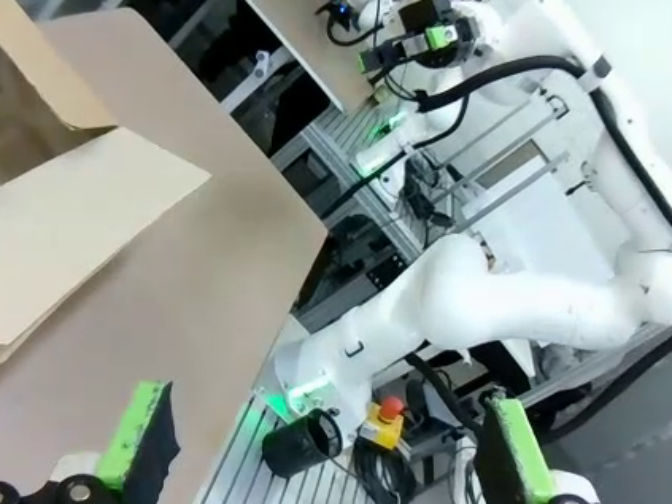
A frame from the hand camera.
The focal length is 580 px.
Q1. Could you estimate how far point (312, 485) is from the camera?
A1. about 90.4 cm

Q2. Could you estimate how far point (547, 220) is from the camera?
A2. about 199.3 cm

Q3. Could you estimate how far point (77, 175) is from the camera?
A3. about 49.4 cm

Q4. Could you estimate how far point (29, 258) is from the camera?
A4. about 37.9 cm

